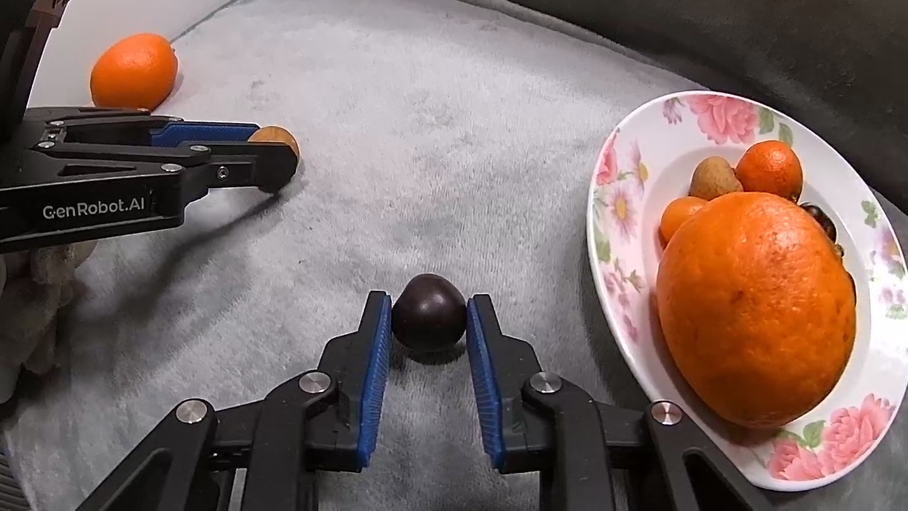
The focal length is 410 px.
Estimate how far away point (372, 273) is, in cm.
15.1
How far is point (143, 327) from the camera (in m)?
0.137
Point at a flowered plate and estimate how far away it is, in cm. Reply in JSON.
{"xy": [653, 150], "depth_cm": 14.9}
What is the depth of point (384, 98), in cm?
22.1
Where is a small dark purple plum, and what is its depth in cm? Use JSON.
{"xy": [430, 308], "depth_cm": 12.0}
